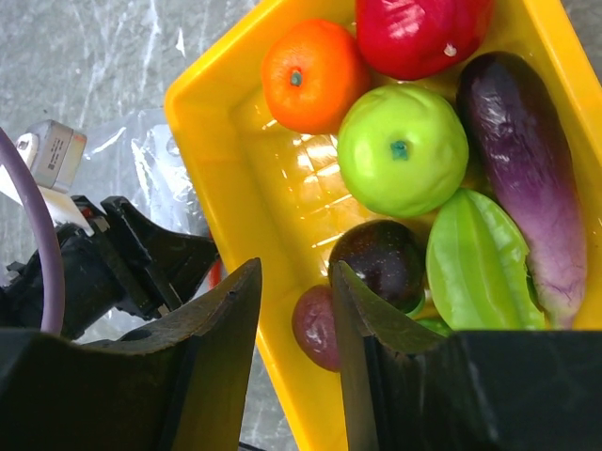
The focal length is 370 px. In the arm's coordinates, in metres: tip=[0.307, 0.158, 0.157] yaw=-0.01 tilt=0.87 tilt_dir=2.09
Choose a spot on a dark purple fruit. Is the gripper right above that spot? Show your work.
Dark purple fruit: at (381, 249)
Spot straight below the gripper: (382, 232)
Gap right in the picture ~ 0.002 m
Gap up in the picture ~ -0.009 m
Picture right, in the arm's axes = (cos(yaw), sin(yaw)) = (cos(-0.01), sin(-0.01)) = (1.000, -0.010)
Picture up, in the arm's axes = (-sin(yaw), cos(yaw)) = (0.010, 1.000)
Move = gap right * picture right + gap up * picture up = 0.002 * (1.000, -0.010) + (-0.009) * (0.010, 1.000) = (0.002, -0.009) m
Goal = tip + move = (0.307, 0.158) + (0.002, -0.009) = (0.309, 0.149) m
Distance to move = sqrt(0.002**2 + (-0.009)**2) = 0.009 m
Lined up (within 0.02 m)? 0.009 < 0.02, so yes
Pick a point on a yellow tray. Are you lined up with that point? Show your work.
Yellow tray: at (277, 202)
Spot straight below the gripper: (382, 232)
Gap right in the picture ~ -0.110 m
Gap up in the picture ~ 0.011 m
Picture right, in the arm's axes = (cos(yaw), sin(yaw)) = (cos(-0.01), sin(-0.01)) = (1.000, -0.010)
Picture up, in the arm's axes = (-sin(yaw), cos(yaw)) = (0.010, 1.000)
Move = gap right * picture right + gap up * picture up = -0.110 * (1.000, -0.010) + 0.011 * (0.010, 1.000) = (-0.110, 0.012) m
Goal = tip + move = (0.307, 0.158) + (-0.110, 0.012) = (0.197, 0.170) m
Distance to move = sqrt((-0.110)**2 + 0.012**2) = 0.111 m
Lined up (within 0.02 m)? 0.111 >= 0.02, so no
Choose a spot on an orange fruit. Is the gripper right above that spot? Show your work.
Orange fruit: at (314, 70)
Spot straight below the gripper: (382, 232)
Gap right in the picture ~ -0.041 m
Gap up in the picture ~ 0.101 m
Picture right, in the arm's axes = (cos(yaw), sin(yaw)) = (cos(-0.01), sin(-0.01)) = (1.000, -0.010)
Picture up, in the arm's axes = (-sin(yaw), cos(yaw)) = (0.010, 1.000)
Move = gap right * picture right + gap up * picture up = -0.041 * (1.000, -0.010) + 0.101 * (0.010, 1.000) = (-0.040, 0.101) m
Goal = tip + move = (0.307, 0.158) + (-0.040, 0.101) = (0.267, 0.259) m
Distance to move = sqrt((-0.040)**2 + 0.101**2) = 0.109 m
Lined up (within 0.02 m)? 0.109 >= 0.02, so no
